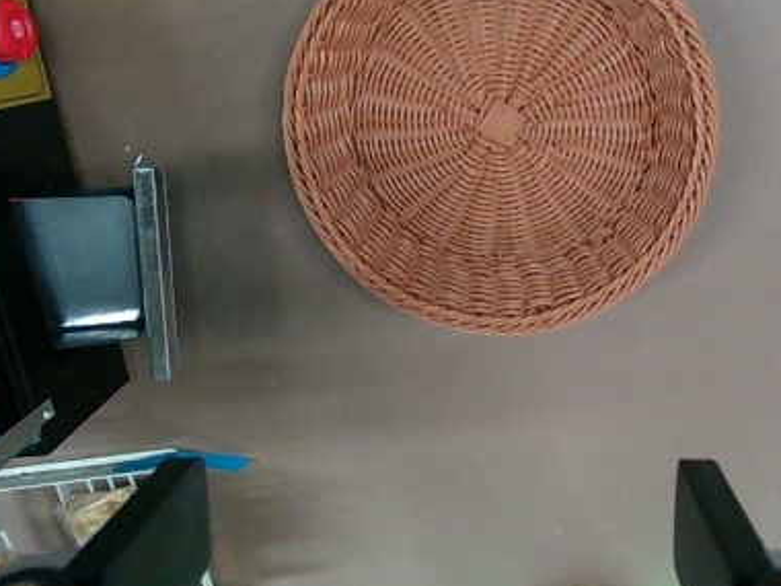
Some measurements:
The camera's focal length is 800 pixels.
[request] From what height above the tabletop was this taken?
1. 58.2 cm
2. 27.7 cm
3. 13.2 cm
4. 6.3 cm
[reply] 1
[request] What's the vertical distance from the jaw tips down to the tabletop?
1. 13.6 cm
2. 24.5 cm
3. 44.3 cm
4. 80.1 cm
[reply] 3
